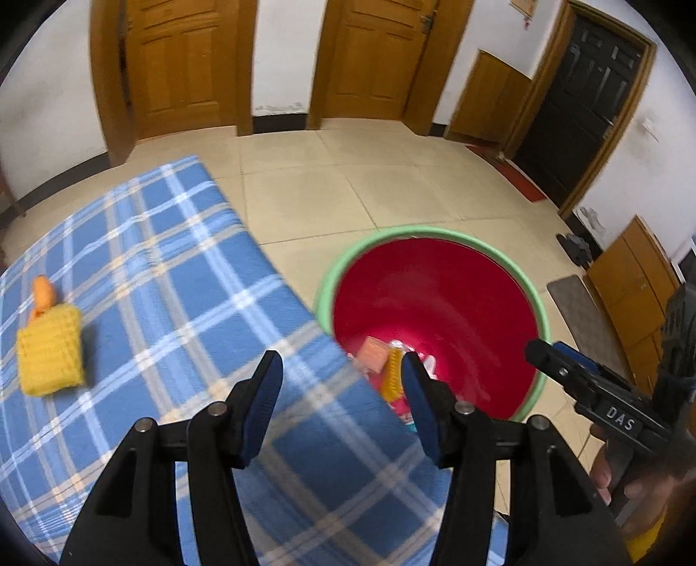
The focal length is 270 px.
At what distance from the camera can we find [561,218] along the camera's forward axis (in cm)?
165.2

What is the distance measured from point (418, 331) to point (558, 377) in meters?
0.319

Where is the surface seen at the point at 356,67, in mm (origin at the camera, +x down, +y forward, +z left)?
(-1547, 1404, -83)

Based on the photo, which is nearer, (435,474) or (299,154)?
(435,474)

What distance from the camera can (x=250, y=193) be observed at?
108.6 cm

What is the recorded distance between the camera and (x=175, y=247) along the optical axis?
195 mm

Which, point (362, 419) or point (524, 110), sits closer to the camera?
point (362, 419)

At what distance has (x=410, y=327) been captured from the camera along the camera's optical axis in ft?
1.450

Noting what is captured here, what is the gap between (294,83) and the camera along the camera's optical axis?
122.5 centimetres

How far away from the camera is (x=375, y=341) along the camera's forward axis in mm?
423

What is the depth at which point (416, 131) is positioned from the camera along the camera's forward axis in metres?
1.837

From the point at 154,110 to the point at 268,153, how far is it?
3.278 feet

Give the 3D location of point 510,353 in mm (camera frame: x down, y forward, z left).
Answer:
(79, 272, -199)

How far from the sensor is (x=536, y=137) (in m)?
1.741

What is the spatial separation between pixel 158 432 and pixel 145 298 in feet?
0.473

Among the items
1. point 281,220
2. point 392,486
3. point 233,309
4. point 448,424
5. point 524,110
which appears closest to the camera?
point 448,424

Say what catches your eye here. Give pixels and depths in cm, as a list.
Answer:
- blue plaid tablecloth (173, 270): 18.2 cm

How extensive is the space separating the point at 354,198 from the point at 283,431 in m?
1.149
